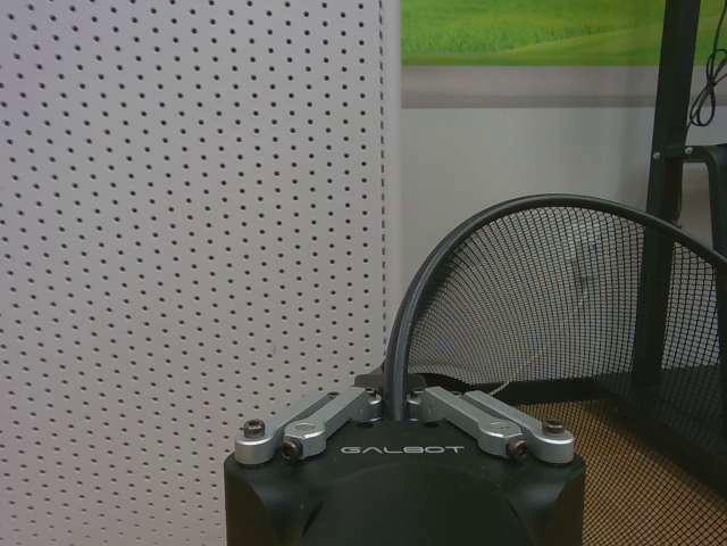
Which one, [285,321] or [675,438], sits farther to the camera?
[675,438]

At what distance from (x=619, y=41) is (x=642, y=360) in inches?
27.19

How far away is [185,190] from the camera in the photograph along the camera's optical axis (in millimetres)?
415

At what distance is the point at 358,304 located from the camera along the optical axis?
45.4 centimetres

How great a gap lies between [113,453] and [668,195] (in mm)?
1030

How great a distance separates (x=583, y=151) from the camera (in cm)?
99.6

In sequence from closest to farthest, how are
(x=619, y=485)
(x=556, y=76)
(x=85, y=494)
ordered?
1. (x=85, y=494)
2. (x=619, y=485)
3. (x=556, y=76)

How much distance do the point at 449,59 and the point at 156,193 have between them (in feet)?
2.399

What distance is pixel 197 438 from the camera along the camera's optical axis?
0.462 meters

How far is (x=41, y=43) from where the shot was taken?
14.97 inches

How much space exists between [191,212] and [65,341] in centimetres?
17.7

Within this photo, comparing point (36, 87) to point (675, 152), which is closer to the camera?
point (36, 87)

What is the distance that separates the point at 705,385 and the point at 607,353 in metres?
0.200

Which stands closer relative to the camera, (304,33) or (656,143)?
(304,33)

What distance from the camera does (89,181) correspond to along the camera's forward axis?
0.404m

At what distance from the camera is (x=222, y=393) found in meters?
0.456

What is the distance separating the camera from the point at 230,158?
414mm

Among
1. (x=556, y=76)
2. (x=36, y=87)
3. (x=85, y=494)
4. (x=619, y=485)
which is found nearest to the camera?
(x=36, y=87)

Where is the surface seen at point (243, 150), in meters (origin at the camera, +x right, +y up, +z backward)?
(-0.112, 0.119, -0.414)

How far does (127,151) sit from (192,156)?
0.057 m

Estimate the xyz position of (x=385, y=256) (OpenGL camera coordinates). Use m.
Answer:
(0.021, 0.022, -0.450)

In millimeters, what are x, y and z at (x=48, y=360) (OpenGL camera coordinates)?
(-307, -79, -430)

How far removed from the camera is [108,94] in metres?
0.393
